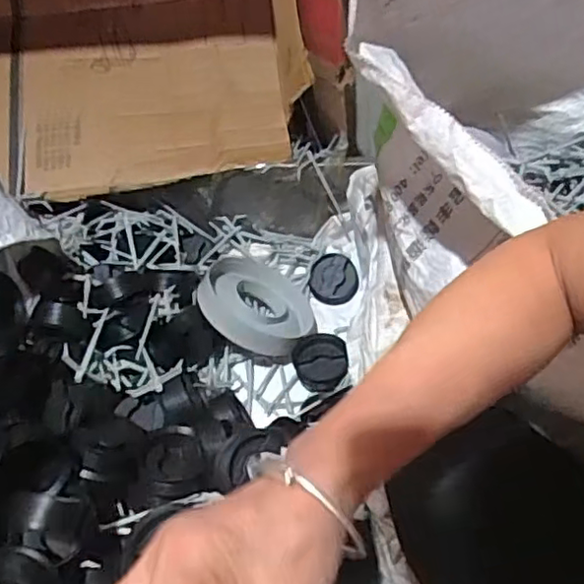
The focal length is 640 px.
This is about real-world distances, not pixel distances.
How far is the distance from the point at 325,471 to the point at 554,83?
612 mm

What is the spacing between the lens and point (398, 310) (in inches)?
27.75

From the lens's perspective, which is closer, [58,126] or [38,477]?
[38,477]

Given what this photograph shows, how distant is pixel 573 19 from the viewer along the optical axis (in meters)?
0.649

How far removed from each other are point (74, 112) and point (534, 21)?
2.287 feet

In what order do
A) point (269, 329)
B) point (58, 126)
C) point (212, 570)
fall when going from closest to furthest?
point (212, 570) < point (269, 329) < point (58, 126)

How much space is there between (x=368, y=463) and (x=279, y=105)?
0.825 metres

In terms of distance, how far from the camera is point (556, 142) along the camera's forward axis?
0.762 metres

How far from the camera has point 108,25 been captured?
1.139 meters

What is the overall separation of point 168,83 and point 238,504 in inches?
35.05

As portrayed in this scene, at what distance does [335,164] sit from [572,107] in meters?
0.354

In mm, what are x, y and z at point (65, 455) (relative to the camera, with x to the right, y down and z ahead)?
(-218, 158, 634)

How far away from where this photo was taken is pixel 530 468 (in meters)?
0.490

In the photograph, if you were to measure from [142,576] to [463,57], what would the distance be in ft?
1.943

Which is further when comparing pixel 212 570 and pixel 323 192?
pixel 323 192

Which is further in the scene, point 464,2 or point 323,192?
point 323,192

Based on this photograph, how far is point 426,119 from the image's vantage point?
49.3cm

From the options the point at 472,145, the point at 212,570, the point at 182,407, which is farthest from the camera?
the point at 182,407

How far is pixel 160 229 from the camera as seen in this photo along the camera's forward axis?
0.972 metres

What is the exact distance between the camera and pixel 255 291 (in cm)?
90.3

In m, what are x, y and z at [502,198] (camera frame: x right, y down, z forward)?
(0.160, -0.071, 0.473)

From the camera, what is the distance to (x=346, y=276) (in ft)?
3.097

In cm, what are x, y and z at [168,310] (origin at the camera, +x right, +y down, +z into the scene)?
(-16.2, 2.5, 85.8)
